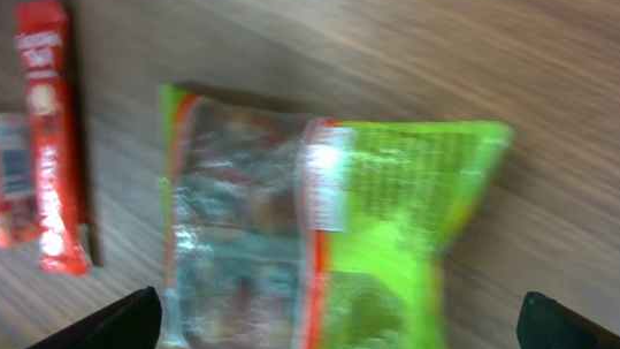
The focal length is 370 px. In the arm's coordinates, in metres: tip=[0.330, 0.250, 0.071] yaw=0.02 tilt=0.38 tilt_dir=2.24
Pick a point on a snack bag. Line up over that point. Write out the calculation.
Snack bag: at (6, 218)
Spot straight below the gripper: (382, 224)
Error right in the picture ≈ -0.208 m
Error up in the picture ≈ -0.006 m
Picture right, in the arm's axes = (cos(yaw), sin(yaw)) = (cos(0.02), sin(0.02)) = (1.000, 0.020)
Picture up, in the arm's axes = (-sin(yaw), cos(yaw)) = (-0.020, 1.000)
Move = error right · picture right + error up · picture up = -0.208 · (1.000, 0.020) + (-0.006) · (-0.020, 1.000) = (-0.208, -0.010) m
New position = tip + move = (0.330, 0.250) + (-0.208, -0.010) = (0.122, 0.240) m
Distance to move = √((-0.208)² + (-0.010)²) = 0.208 m
Lined up to begin with (within 0.02 m)? 0.208 ≥ 0.02, so no
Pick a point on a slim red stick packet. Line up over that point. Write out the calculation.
Slim red stick packet: at (41, 21)
Spot straight below the gripper: (382, 224)
Error right in the picture ≈ -0.190 m
Error up in the picture ≈ 0.103 m
Picture right, in the arm's axes = (cos(yaw), sin(yaw)) = (cos(0.02), sin(0.02)) = (1.000, 0.020)
Picture up, in the arm's axes = (-sin(yaw), cos(yaw)) = (-0.020, 1.000)
Move = error right · picture right + error up · picture up = -0.190 · (1.000, 0.020) + 0.103 · (-0.020, 1.000) = (-0.192, 0.099) m
New position = tip + move = (0.330, 0.250) + (-0.192, 0.099) = (0.138, 0.349) m
Distance to move = √((-0.192)² + 0.099²) = 0.216 m
Lined up to begin with (within 0.02 m)? 0.216 ≥ 0.02, so no
